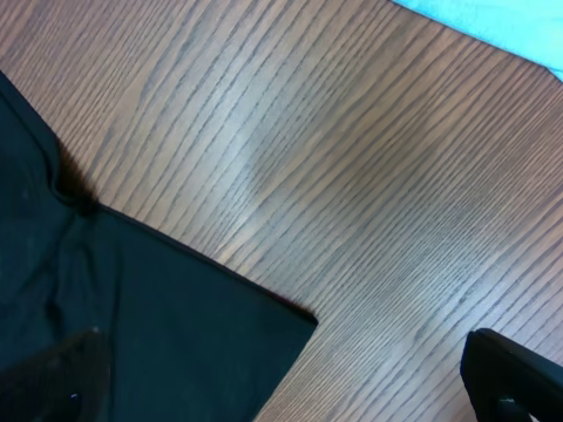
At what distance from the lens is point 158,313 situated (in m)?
0.31

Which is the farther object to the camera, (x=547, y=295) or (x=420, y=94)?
(x=547, y=295)

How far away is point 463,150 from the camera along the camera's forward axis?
26.9 centimetres

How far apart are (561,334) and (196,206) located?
303 mm

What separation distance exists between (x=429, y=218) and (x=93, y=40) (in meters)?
0.28

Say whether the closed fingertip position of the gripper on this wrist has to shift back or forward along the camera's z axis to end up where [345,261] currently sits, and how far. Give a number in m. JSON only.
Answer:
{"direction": "forward", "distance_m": 0.198}

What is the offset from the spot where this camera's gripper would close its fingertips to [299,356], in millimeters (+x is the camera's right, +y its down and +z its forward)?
(14, 86, 219)

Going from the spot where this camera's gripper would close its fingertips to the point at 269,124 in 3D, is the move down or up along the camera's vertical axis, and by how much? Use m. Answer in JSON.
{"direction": "up", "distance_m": 0.096}

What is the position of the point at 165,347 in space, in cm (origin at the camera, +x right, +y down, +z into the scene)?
(-9.7, 11.4, 31.9)

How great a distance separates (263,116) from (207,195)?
2.84 inches

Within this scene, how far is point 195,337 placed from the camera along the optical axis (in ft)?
1.03

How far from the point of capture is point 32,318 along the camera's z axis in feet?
1.05

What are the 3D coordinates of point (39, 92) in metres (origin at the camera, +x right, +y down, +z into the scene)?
(-0.178, -0.088, 0.279)

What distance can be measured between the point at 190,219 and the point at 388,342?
0.19m

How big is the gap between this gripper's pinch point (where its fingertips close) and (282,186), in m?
0.20

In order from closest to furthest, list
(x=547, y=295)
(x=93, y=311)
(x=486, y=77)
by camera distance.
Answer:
(x=486, y=77) < (x=547, y=295) < (x=93, y=311)

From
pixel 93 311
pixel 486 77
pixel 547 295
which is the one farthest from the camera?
pixel 93 311

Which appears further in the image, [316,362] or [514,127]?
[316,362]

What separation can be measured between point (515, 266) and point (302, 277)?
163mm

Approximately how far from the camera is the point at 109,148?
0.28m

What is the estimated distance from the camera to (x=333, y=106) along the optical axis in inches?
10.57

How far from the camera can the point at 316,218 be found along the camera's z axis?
28.7cm

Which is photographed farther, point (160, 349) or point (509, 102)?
point (160, 349)

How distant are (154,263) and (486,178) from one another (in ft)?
0.85

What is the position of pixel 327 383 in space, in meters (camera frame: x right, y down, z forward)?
(0.039, 0.145, 0.318)

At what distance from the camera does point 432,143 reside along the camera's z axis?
27.0 cm

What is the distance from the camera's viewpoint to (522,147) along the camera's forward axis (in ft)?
0.87
